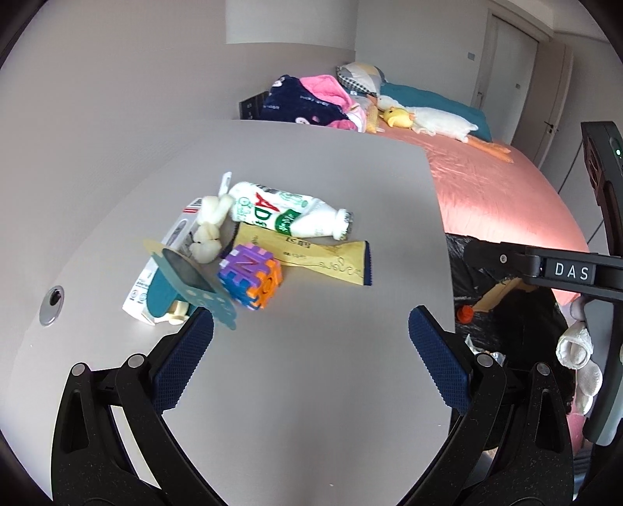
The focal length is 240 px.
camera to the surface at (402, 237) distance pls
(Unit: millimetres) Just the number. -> 276
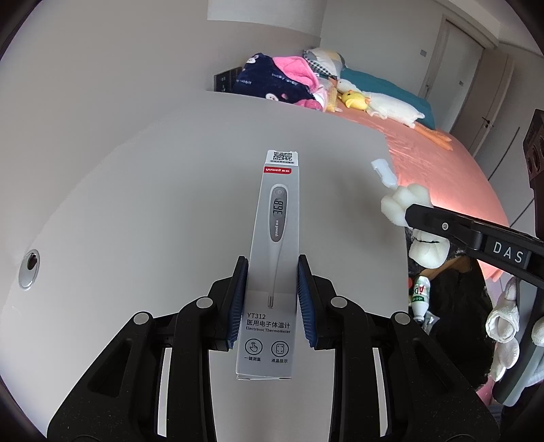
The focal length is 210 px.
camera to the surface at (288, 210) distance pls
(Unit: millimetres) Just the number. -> 131
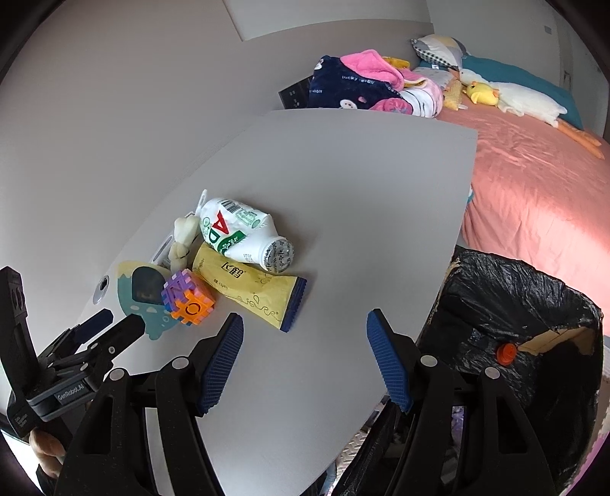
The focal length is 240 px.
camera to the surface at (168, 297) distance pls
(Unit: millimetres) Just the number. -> 200
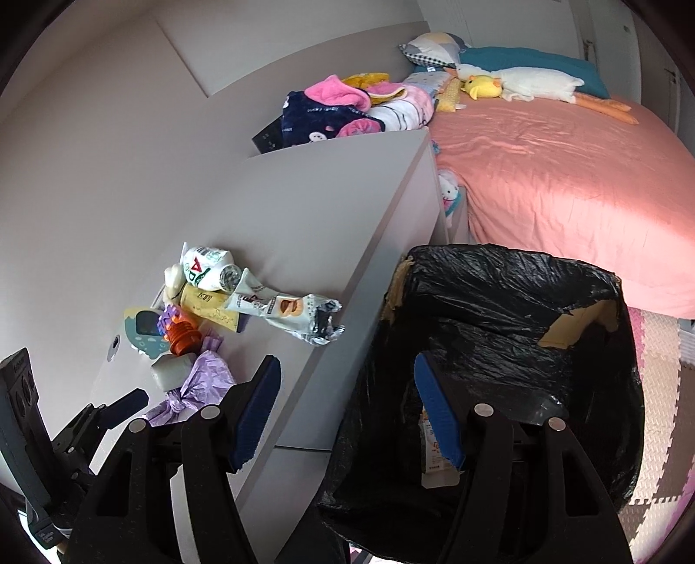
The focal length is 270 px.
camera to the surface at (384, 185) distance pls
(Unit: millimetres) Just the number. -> 323
